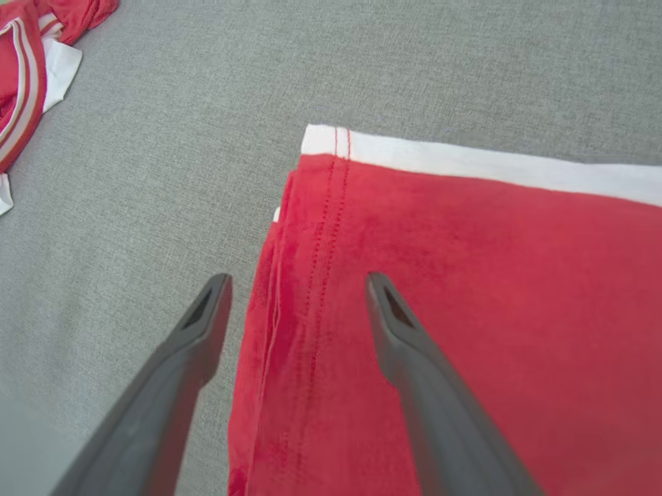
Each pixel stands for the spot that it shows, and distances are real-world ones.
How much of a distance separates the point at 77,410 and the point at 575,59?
0.353 metres

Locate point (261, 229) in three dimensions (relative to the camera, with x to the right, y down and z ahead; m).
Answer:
(-0.038, -0.010, 0.182)

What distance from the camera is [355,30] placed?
0.199 m

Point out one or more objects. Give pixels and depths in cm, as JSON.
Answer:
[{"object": "folded red garment", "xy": [490, 310], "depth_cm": 13.9}]

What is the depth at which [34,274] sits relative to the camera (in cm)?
23.2

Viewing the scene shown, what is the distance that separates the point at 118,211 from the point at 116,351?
0.294 feet

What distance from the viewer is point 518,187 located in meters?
0.154

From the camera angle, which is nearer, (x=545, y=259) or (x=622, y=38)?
(x=545, y=259)

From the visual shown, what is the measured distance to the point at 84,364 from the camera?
209 mm

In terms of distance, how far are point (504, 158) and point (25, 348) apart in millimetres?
335

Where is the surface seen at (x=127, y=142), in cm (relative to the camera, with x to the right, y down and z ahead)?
(-14.1, -7.4, 22.4)

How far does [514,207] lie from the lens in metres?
0.149

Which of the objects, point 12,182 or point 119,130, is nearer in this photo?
point 119,130

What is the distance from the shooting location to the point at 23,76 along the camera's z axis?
243 mm

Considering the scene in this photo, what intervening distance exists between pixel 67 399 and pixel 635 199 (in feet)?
1.099

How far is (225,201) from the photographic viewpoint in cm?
19.2

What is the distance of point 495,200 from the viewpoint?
151 millimetres

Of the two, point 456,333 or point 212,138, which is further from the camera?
point 212,138
